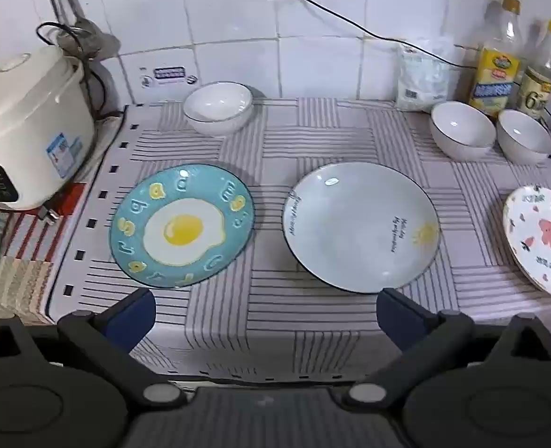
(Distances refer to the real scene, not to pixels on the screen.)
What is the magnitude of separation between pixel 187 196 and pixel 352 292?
26.7 cm

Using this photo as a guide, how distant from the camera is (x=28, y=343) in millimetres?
67

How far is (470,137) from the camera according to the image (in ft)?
1.74

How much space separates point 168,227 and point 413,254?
0.32 m

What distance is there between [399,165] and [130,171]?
42.8 centimetres

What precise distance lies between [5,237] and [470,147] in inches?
29.71

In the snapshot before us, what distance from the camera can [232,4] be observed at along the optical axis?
494mm

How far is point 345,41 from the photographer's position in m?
0.55

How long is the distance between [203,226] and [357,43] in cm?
40.6

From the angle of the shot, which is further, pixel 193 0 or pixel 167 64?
pixel 167 64

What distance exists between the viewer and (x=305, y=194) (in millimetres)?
467

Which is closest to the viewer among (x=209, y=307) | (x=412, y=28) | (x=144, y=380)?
(x=144, y=380)

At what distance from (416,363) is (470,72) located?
689mm

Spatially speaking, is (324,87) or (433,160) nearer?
(433,160)

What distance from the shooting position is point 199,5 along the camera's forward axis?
0.49m

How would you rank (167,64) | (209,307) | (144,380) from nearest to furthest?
(144,380)
(209,307)
(167,64)

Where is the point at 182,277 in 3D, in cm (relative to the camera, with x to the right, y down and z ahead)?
(-11.1, 6.5, 41.3)

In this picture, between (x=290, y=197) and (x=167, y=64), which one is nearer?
(x=290, y=197)

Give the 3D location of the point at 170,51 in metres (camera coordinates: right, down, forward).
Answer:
(-0.185, -0.306, 0.558)

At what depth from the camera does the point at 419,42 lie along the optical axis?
0.51 m

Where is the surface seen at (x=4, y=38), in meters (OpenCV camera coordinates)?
(-0.530, -0.363, 0.470)

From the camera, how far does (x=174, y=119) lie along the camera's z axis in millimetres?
611

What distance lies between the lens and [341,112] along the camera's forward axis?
606 mm
